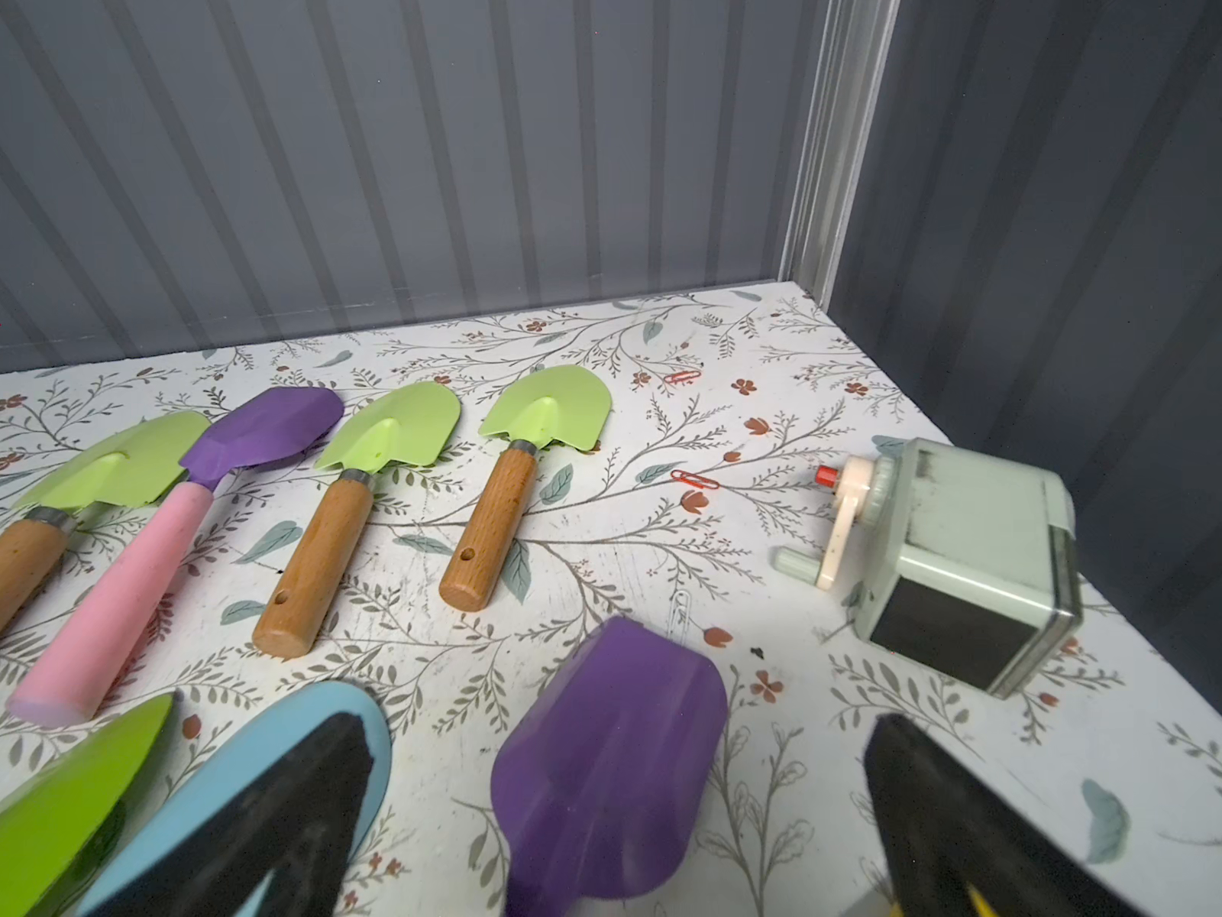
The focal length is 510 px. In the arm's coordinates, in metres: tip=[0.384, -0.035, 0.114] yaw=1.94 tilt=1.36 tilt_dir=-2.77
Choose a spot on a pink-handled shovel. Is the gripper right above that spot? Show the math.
Pink-handled shovel: pixel (611, 762)
Spot straight below the gripper: (626, 882)
Offset right in the image ≈ -0.005 m
Offset up in the image ≈ 0.029 m
Image right, in the arm's axes = (cos(yaw), sin(yaw)) = (cos(1.94), sin(1.94)) = (-0.361, 0.933)
Image up, in the arm's axes = (-sin(yaw), cos(yaw)) = (-0.933, -0.361)
Move = offset right × image right + offset up × image up = -0.005 × (-0.361, 0.933) + 0.029 × (-0.933, -0.361) = (-0.025, -0.015) m
New position = tip + move = (0.384, -0.035) + (-0.025, -0.015) = (0.359, -0.050) m
Length of the move = √((-0.025)² + (-0.015)²) = 0.029 m
Lined up (within 0.02 m)? 0.029 ≥ 0.02, so no
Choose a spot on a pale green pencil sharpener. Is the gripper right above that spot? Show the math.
Pale green pencil sharpener: pixel (960, 563)
Spot straight below the gripper: (626, 882)
Offset right in the image ≈ 0.116 m
Offset up in the image ≈ 0.076 m
Image right, in the arm's axes = (cos(yaw), sin(yaw)) = (cos(1.94), sin(1.94)) = (-0.361, 0.933)
Image up, in the arm's axes = (-sin(yaw), cos(yaw)) = (-0.933, -0.361)
Move = offset right × image right + offset up × image up = 0.116 × (-0.361, 0.933) + 0.076 × (-0.933, -0.361) = (-0.113, 0.081) m
New position = tip + move = (0.384, -0.035) + (-0.113, 0.081) = (0.271, 0.046) m
Length of the move = √((-0.113)² + 0.081²) = 0.139 m
Lined up (within 0.02 m)? 0.139 ≥ 0.02, so no
